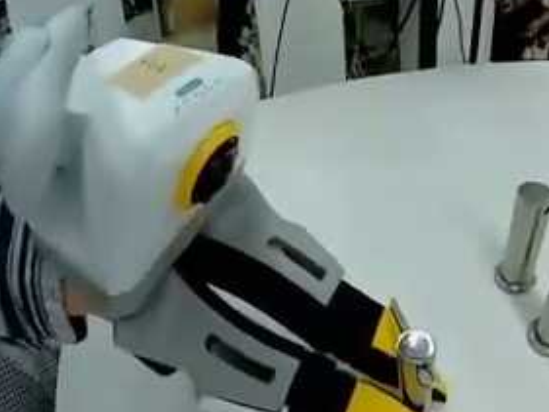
held pin pixel ... (415, 364)
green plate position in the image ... Green plate not found
